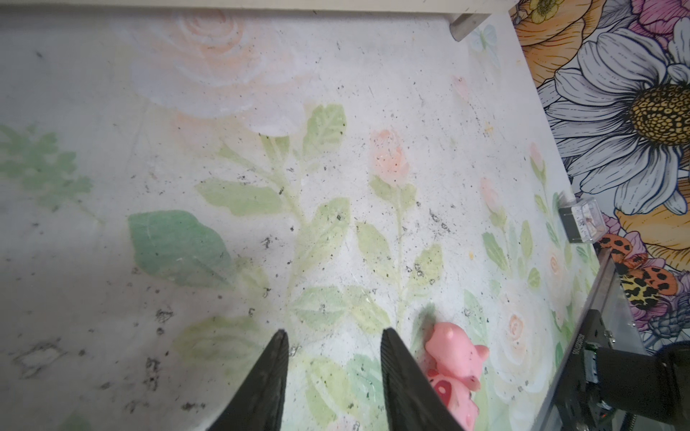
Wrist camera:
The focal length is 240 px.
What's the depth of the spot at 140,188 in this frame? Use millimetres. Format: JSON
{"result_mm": 114}
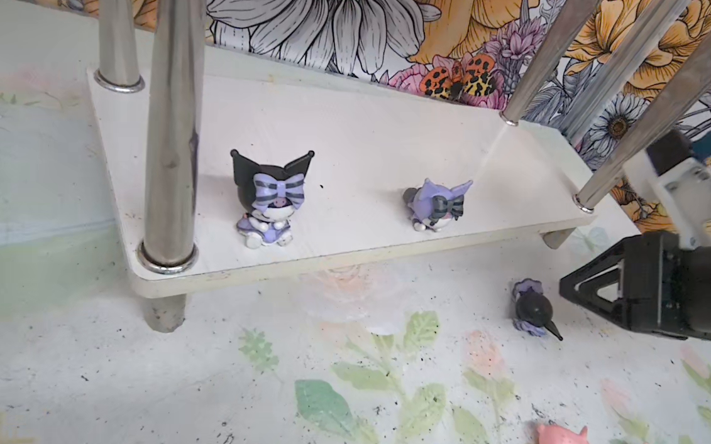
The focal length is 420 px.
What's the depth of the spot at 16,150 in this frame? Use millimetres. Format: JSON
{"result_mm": 358}
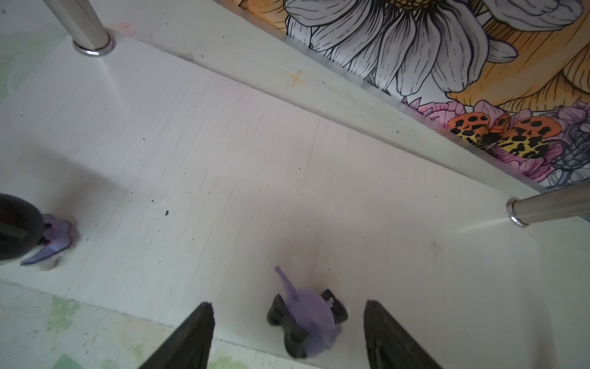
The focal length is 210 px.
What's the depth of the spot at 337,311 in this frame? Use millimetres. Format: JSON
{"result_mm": 152}
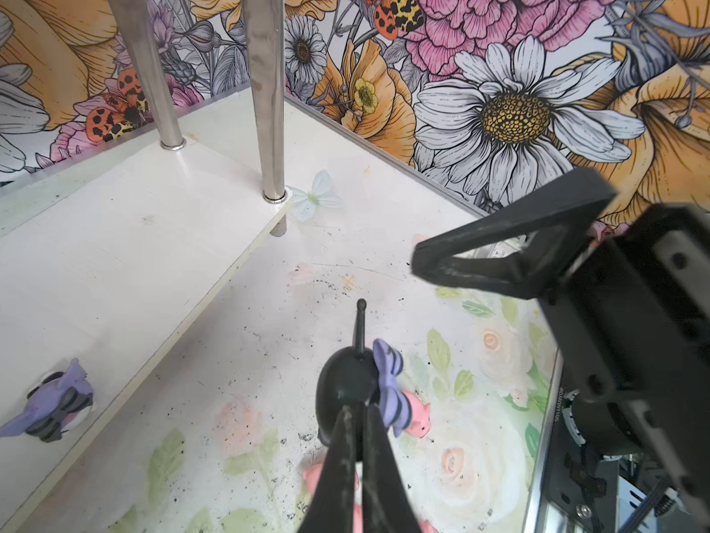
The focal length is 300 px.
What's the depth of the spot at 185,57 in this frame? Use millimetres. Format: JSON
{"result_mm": 532}
